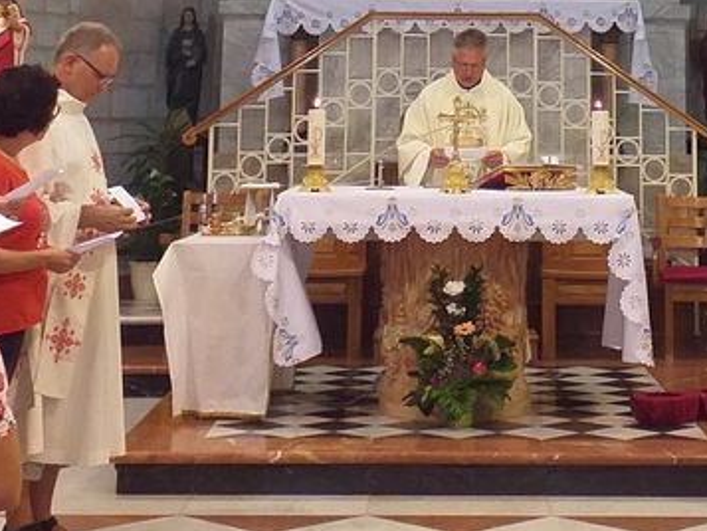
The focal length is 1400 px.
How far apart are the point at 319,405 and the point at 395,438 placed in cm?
98

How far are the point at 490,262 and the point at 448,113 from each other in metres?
1.49

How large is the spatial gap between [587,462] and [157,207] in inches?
212

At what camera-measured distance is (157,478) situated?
4.89 metres

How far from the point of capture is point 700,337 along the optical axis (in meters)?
7.64

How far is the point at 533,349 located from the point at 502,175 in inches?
80.8

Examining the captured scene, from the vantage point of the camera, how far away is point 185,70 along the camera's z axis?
10.5 m

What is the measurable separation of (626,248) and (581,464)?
90 cm

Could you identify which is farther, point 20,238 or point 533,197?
point 533,197

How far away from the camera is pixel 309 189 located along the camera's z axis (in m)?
5.61

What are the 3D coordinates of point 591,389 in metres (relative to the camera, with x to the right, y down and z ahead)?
(1.13, 0.59, 6.59)

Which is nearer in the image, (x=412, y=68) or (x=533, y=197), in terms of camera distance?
(x=533, y=197)

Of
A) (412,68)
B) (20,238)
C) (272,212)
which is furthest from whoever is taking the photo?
(412,68)

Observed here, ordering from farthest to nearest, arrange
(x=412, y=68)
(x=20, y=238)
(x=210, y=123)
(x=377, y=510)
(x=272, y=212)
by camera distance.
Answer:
1. (x=412, y=68)
2. (x=210, y=123)
3. (x=272, y=212)
4. (x=377, y=510)
5. (x=20, y=238)

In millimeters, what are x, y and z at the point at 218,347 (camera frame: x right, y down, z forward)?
(-516, 319, 5547)

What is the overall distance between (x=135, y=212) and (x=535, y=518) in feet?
5.40

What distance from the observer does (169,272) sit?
5.42m

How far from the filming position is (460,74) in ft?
21.0

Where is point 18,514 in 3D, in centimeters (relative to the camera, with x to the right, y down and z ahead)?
(-91, 68, 397)

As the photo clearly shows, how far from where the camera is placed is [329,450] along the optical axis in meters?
4.93

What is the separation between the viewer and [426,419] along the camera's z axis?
557cm

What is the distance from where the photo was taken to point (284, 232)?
536 cm
